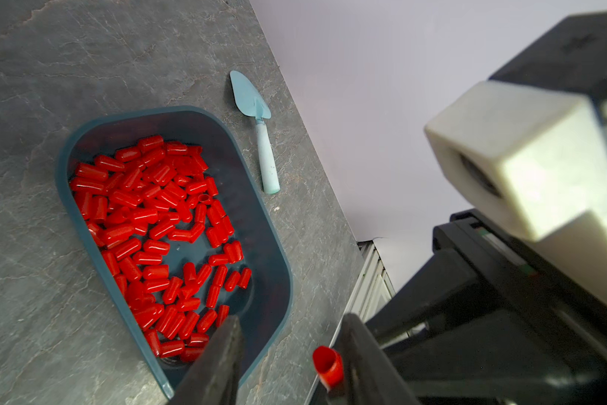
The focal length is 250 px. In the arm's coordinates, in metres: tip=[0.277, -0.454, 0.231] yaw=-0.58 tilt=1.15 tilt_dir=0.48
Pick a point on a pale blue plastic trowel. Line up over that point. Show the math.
Pale blue plastic trowel: at (258, 129)
Where the gripper would land: (115, 323)
Offset right in the picture ≈ 0.122 m
Offset up in the picture ≈ 0.248 m
Picture right, in the arm's axes = (cos(yaw), sin(yaw)) = (cos(-0.58), sin(-0.58)) = (0.836, -0.548)
Picture up, in the arm's axes = (-sin(yaw), cos(yaw)) = (0.548, 0.836)
Move = offset right * picture right + offset up * picture up = 0.122 * (0.836, -0.548) + 0.248 * (0.548, 0.836) = (0.238, 0.140) m
Target = tip + move = (0.277, -0.454) + (0.238, 0.140) = (0.515, -0.314) m
Length of the move = sqrt(0.238^2 + 0.140^2) = 0.276 m
Already lined up (within 0.02 m)? 0.276 >= 0.02, so no
